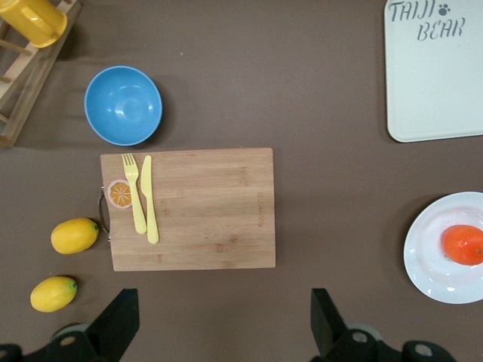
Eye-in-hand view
Q: lateral offset of the yellow knife from the end effector's fingertips. I need it in m. No need to be exact. Answer in JSON. Positive means right.
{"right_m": -0.18}
How far forward must the end effector still travel before its fingertips draw level with the yellow knife? I need it in m. No need to be exact. Answer in JSON.
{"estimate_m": 0.40}
From the wrist camera's point of view, how high or low is the yellow knife relative to the gripper's aim? I need it in m. No need to be exact. Answer in JSON. Positive means down.
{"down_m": -0.04}
